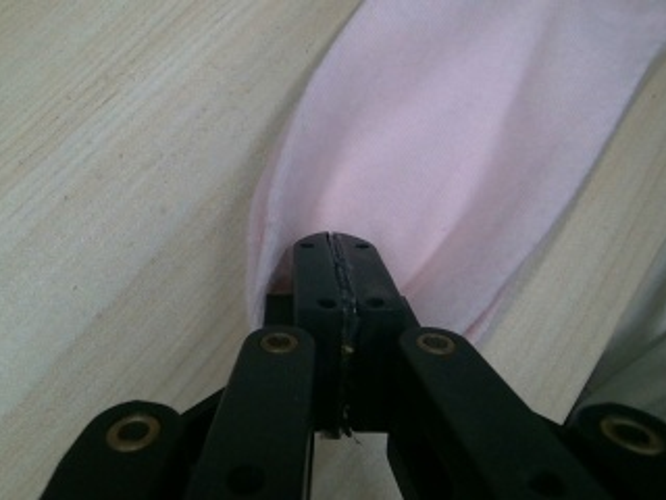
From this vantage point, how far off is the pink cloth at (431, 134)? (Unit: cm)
13.0
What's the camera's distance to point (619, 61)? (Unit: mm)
150
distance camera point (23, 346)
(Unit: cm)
9.9
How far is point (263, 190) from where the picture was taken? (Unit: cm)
11.8
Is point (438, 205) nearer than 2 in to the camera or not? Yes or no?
No.
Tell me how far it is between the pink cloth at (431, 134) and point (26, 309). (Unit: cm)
11.5
